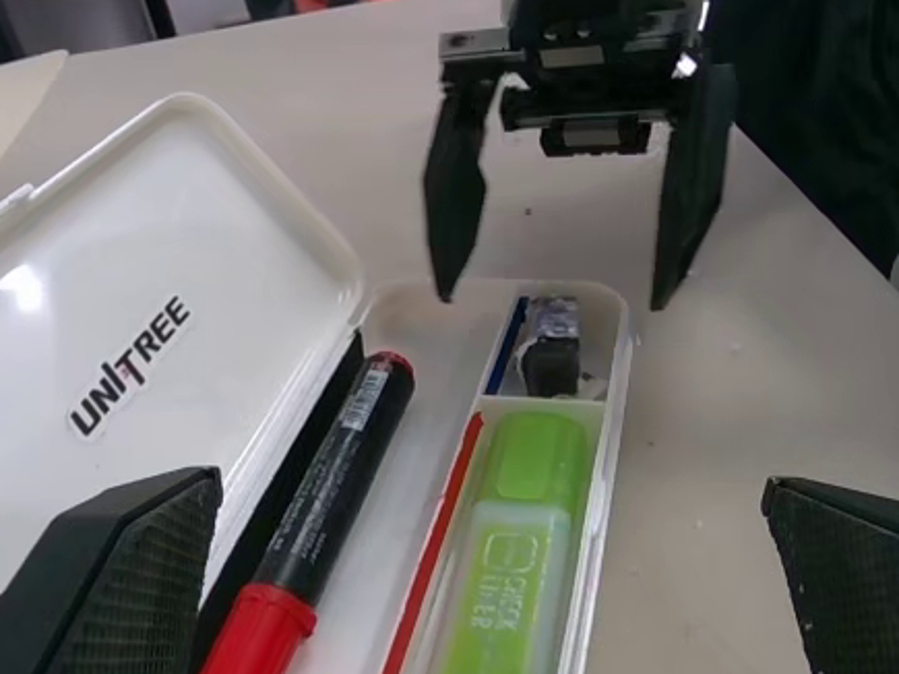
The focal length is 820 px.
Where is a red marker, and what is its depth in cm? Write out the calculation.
Location: (311, 538)
Endpoints: (276, 531), (334, 562)
Size in the image = √((334 − 276)² + (562 − 531)²) = 66 px
True size ≈ 1.6 cm
Distance = focal length × true size / size in the image = 820 × 1.6 / 66 = 19.9 cm
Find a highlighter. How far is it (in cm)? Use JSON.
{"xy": [505, 619], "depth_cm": 18.1}
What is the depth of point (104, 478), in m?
0.187
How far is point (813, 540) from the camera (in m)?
0.092
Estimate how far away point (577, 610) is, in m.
0.189
